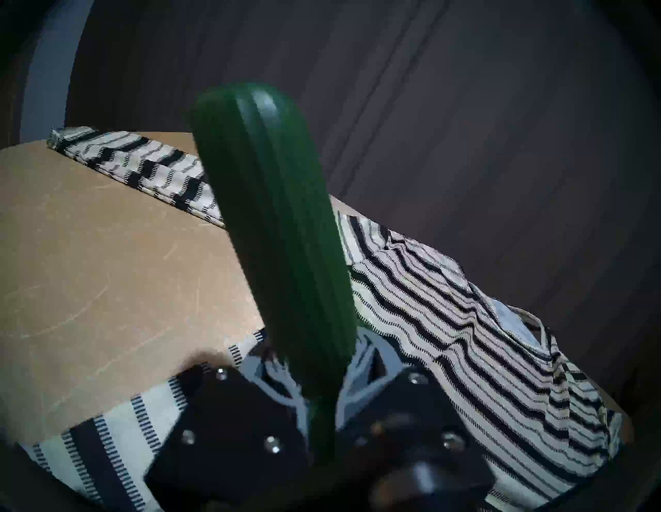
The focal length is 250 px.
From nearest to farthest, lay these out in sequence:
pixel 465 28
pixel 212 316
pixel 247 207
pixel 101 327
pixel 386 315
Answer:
pixel 247 207, pixel 101 327, pixel 212 316, pixel 386 315, pixel 465 28

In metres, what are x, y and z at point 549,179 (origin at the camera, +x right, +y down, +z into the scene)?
(0.777, -0.263, 0.754)

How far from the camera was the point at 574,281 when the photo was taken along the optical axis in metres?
0.803

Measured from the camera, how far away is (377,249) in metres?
0.350

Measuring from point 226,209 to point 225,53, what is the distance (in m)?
1.399

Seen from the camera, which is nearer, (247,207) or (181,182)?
(247,207)

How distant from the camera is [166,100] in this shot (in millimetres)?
1230

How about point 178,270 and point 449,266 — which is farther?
point 449,266

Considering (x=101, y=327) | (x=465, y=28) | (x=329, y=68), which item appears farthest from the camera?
(x=329, y=68)

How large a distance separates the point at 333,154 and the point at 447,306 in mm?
857

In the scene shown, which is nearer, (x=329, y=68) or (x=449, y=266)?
(x=449, y=266)

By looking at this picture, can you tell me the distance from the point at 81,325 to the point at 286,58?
118.6 cm

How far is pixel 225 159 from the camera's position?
0.062 metres

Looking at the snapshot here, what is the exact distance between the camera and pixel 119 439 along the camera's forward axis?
3.31 inches

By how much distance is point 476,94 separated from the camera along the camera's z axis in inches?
29.96

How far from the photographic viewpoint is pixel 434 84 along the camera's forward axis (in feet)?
2.623

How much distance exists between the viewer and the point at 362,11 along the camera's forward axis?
78.0 centimetres

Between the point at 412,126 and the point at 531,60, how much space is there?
0.483 meters

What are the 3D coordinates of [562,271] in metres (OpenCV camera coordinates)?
(0.897, 0.063, 0.816)

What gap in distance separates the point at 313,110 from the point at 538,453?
45.18 inches

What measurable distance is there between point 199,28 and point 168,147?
1276 millimetres

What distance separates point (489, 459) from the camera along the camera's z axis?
155 mm

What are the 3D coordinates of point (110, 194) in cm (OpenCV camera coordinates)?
(-20.0, -5.6, 20.3)
